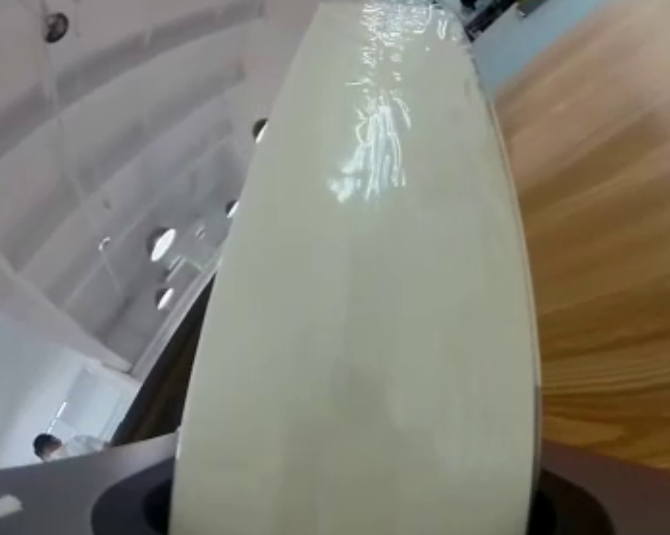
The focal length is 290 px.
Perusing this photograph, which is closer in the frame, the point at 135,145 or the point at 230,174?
the point at 135,145

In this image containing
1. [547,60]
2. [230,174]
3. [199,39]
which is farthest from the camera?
[230,174]

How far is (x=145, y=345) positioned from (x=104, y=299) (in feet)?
5.358

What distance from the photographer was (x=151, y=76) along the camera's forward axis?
10.308 ft

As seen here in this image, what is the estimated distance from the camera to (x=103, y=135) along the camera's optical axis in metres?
3.016

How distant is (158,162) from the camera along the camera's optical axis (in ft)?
15.104

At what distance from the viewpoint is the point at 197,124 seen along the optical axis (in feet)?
16.389

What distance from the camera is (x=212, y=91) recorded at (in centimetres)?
478.1

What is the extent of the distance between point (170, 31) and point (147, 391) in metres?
4.459

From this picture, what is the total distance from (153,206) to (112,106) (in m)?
2.525

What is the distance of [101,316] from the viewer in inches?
193.27

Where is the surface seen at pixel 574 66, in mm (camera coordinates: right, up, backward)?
(417, 359, -367)

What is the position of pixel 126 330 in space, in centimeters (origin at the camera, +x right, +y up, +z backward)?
(-470.3, -137.3, -570.4)

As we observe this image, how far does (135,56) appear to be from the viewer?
2678mm

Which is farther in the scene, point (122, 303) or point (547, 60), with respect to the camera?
point (122, 303)

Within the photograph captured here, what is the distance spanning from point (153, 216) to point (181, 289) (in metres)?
2.045

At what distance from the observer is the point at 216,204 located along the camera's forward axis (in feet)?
23.711

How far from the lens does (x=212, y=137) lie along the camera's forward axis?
583.2cm

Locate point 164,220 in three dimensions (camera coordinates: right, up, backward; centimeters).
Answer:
(-365.0, 102.8, -575.2)

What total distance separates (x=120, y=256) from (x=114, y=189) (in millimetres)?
1542

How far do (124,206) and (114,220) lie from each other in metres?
0.277

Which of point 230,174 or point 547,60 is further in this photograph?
point 230,174

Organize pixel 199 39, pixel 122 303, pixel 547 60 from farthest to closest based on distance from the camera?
pixel 122 303
pixel 199 39
pixel 547 60
